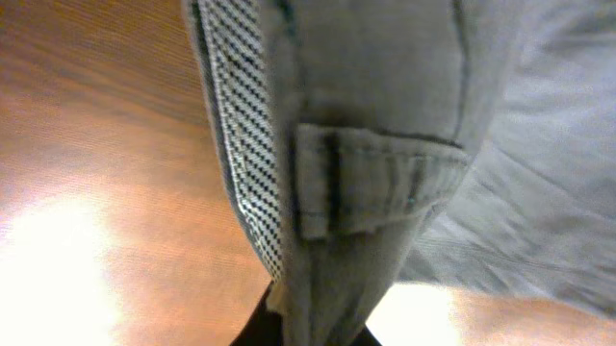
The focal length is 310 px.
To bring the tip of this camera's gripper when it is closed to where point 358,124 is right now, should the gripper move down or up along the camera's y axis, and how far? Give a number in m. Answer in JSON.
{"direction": "up", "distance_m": 0.069}

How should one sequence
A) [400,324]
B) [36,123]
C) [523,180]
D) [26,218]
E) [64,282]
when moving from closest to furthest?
[36,123]
[26,218]
[64,282]
[523,180]
[400,324]

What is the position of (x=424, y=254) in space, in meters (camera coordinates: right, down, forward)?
(0.108, 0.076, 0.291)

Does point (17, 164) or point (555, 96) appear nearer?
point (17, 164)

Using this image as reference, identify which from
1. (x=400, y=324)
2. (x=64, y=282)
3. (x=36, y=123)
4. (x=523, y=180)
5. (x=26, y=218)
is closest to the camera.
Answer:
(x=36, y=123)

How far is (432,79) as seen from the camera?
0.231 metres

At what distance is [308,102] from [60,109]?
16.9 cm

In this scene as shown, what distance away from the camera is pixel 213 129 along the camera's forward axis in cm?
22.7

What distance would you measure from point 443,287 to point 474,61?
0.212m

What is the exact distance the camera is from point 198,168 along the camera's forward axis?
0.775ft

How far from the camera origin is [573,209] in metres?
0.295

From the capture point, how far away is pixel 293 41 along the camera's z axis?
0.201m

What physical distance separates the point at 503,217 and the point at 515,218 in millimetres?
12

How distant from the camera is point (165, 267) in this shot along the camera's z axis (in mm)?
261

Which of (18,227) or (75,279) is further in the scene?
(75,279)

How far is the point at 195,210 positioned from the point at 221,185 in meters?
0.029

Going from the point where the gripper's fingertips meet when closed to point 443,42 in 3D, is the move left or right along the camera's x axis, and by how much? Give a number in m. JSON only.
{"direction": "right", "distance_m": 0.098}

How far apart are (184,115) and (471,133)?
8.85 inches

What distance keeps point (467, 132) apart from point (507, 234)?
0.119 metres

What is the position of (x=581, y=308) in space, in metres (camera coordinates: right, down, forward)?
(0.303, 0.150, 0.344)

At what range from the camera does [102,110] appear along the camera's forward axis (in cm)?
21.4

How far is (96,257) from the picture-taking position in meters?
0.249

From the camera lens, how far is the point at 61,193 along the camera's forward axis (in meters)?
0.229

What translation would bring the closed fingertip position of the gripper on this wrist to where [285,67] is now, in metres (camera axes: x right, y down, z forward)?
(-0.014, -0.102, 0.106)

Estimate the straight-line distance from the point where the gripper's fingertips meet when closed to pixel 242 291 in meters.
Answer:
0.206

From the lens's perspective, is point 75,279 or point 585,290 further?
point 585,290

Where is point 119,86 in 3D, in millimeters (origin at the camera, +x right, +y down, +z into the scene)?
(-128, -59, 210)
